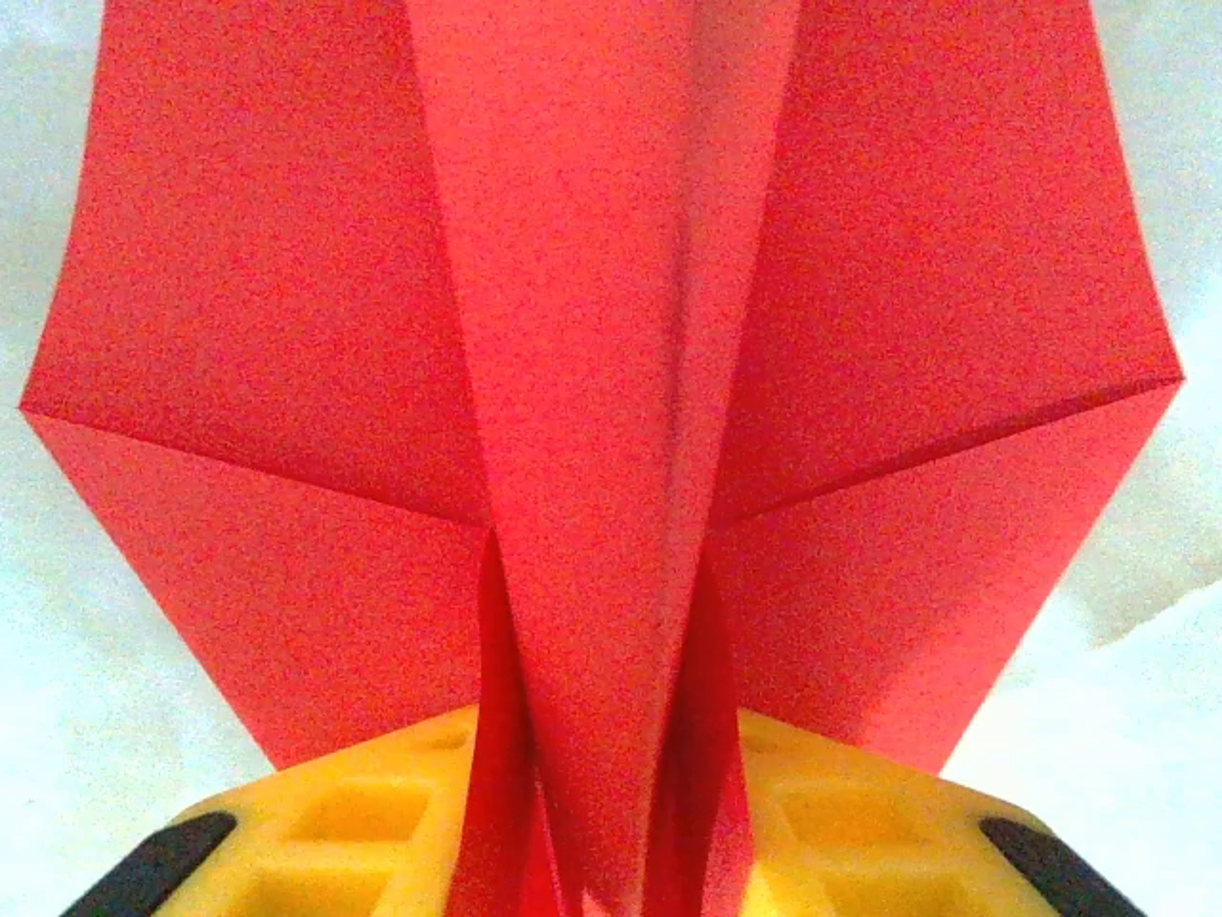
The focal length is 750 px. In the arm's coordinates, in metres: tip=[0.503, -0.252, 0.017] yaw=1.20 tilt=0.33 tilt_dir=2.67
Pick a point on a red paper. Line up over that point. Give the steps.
Red paper: pixel (783, 377)
Spot straight below the gripper: (604, 739)
Gap right in the picture ≈ 0.019 m
Gap up in the picture ≈ 0.045 m
Picture right, in the arm's axes = (cos(yaw), sin(yaw)) = (cos(1.20), sin(1.20)) = (0.362, 0.932)
Picture up, in the arm's axes = (-sin(yaw), cos(yaw)) = (-0.932, 0.362)
Move = gap right · picture right + gap up · picture up = 0.019 · (0.362, 0.932) + 0.045 · (-0.932, 0.362) = (-0.035, 0.034) m
New position = tip + move = (0.503, -0.252) + (-0.035, 0.034) = (0.468, -0.218) m
Length of the move = √((-0.035)² + 0.034²) = 0.049 m
Lined up before the move (within 0.02 m)? 0.049 ≥ 0.02, so no
